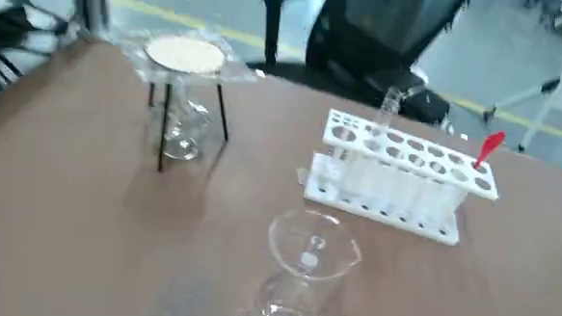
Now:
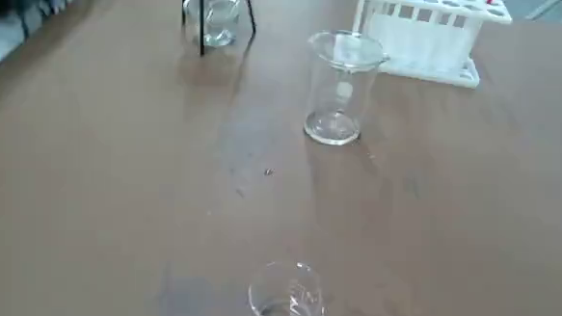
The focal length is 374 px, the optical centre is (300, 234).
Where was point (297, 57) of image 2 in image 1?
[268, 183]
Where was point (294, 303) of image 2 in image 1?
out of view
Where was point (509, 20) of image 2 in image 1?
[496, 197]
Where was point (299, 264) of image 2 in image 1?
out of view
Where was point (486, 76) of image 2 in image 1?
[466, 231]
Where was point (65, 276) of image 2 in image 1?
out of view
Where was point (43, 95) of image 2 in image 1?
out of view
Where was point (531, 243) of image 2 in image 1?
out of view
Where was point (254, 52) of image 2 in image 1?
[220, 171]
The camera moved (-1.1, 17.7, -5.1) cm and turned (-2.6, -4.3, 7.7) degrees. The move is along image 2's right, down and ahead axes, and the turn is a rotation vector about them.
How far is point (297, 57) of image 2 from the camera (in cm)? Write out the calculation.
Match in image 1: (268, 183)
Lens distortion: small
With the camera's turn undone = (268, 183) rotated by (2.6, 4.3, -7.7) degrees = (288, 169)
Shift in y = 169 - 57 = 112 px
Pixels from centre = 169 - 234 = -65 px
Depth = (focal length * move down - pixels from centre * move ahead) / shift = (374 * 17.7 - (-65) * (-5.1)) / 112 = (6619.8 - 331.5) / 112 = 6288.3 / 112 = 56.1 cm
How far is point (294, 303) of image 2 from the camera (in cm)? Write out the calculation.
Match in image 1: out of view, so can't triangulate
Depth by eye ≈ 29.5 cm
